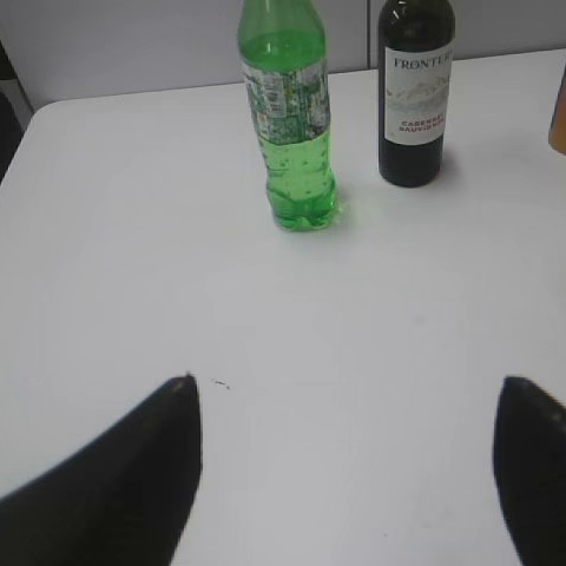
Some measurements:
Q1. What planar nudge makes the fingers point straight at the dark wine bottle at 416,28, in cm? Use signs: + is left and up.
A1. -5.5, +8.6

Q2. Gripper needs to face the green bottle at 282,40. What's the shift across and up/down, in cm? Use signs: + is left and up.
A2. +3.9, +7.8

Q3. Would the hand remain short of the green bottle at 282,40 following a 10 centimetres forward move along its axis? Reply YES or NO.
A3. YES.

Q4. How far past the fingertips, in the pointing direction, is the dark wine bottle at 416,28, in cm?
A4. 35.7

